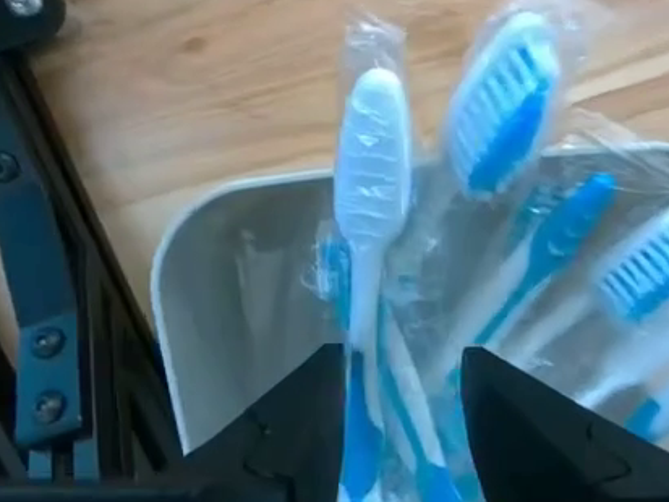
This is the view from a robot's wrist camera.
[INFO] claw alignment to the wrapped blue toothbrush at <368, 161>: left by 8 millimeters, up by 42 millimeters
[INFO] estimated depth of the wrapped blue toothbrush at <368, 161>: 97 millimeters
